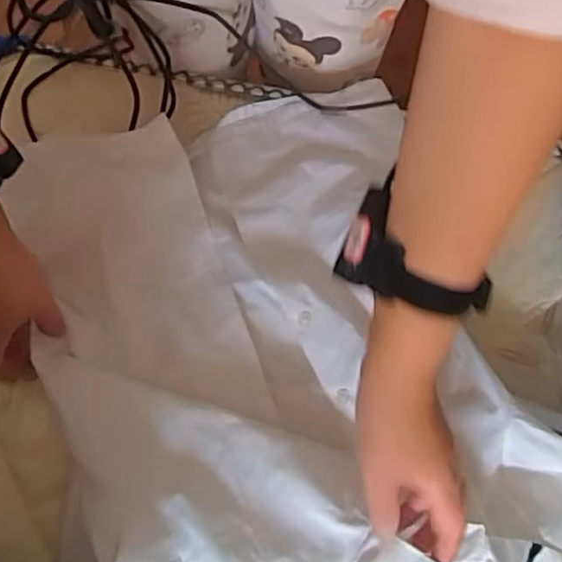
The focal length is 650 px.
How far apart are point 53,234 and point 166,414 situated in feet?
0.628

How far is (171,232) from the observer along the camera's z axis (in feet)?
1.956

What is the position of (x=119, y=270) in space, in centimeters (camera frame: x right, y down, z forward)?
(-14.5, -1.0, 58.6)

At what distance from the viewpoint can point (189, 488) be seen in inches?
19.47

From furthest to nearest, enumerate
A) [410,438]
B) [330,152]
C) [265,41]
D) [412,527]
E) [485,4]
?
[265,41]
[330,152]
[412,527]
[410,438]
[485,4]

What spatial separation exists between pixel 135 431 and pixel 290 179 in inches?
10.39

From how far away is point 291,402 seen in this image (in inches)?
21.14

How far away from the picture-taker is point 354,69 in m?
0.706

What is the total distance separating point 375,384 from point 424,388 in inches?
1.16

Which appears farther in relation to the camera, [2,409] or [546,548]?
[2,409]

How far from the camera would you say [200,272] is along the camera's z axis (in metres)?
0.586

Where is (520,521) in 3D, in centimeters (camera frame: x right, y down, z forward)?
(17.5, 17.5, 48.8)

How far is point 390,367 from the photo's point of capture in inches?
15.49

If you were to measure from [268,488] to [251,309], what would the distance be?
5.93 inches

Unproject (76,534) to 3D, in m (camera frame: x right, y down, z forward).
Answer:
(-0.152, 0.187, 0.498)

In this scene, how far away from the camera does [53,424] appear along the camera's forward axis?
0.549 m

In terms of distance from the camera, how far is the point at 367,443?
413mm

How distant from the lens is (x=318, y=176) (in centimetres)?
61.6

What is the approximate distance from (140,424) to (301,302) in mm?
165

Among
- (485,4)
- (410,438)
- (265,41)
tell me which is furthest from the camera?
(265,41)

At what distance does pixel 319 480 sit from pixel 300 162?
0.291 meters

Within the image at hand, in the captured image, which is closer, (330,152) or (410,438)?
(410,438)

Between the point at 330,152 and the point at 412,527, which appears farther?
the point at 330,152
